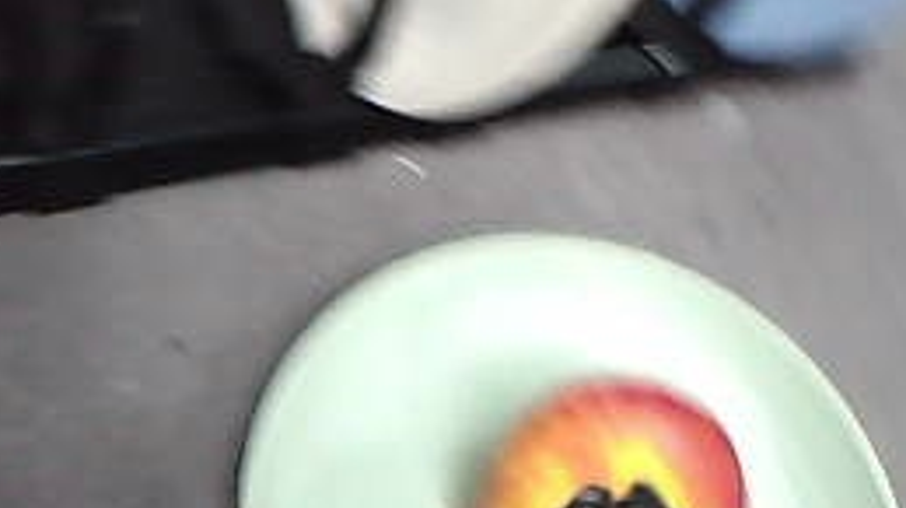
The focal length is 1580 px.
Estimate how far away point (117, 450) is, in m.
0.45
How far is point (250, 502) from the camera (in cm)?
42.7
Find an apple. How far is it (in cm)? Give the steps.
Pixel: (613, 436)
Edge pixels: (485, 484), (740, 465)
Apparent size = sqrt((740 - 485)^2 + (484 - 465)^2) = 256 px
Actual size ≈ 7.1 cm
Depth = focal length * actual size / apparent size = 1580 * 7.1 / 256 = 43.8 cm
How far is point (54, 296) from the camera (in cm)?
47.2
